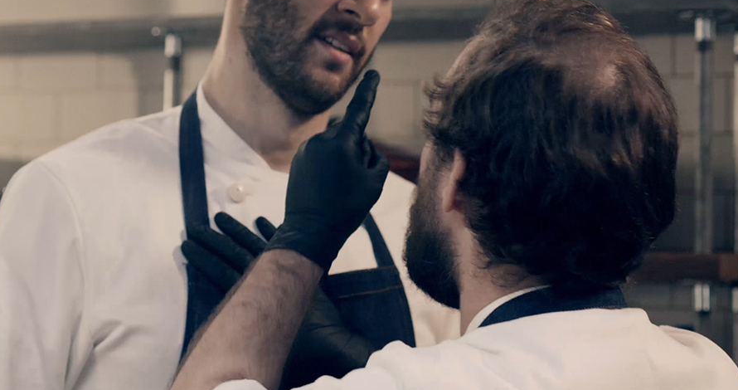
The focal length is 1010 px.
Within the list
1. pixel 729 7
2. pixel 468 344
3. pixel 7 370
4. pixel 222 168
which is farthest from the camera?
pixel 729 7

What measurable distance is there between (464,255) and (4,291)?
1.77 feet

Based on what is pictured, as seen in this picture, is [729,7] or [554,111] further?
[729,7]

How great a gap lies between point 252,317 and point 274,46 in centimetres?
52

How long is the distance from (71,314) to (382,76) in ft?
4.52

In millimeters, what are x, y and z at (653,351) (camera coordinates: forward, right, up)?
(927, 254, -140)

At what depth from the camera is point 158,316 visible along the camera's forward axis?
1.22 meters

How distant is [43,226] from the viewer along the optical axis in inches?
47.7

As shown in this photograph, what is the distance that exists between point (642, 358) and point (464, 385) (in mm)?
169

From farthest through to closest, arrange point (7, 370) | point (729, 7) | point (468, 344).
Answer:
point (729, 7), point (7, 370), point (468, 344)

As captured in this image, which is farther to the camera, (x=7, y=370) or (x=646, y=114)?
(x=7, y=370)

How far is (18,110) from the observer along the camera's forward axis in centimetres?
265

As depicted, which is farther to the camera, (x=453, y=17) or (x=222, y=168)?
(x=453, y=17)

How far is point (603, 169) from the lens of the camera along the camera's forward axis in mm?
931

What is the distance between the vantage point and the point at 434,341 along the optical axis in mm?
1473

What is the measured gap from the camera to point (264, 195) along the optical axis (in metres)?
1.38

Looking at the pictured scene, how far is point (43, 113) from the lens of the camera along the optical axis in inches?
103

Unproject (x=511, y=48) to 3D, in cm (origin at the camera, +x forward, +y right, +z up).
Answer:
(97, 14, 14)

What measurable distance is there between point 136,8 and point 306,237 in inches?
65.6

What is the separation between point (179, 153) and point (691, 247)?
1.39 metres

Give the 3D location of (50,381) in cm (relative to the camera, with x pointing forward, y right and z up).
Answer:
(117, -37, -22)

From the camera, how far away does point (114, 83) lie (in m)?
2.59

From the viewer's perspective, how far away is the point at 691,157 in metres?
2.32
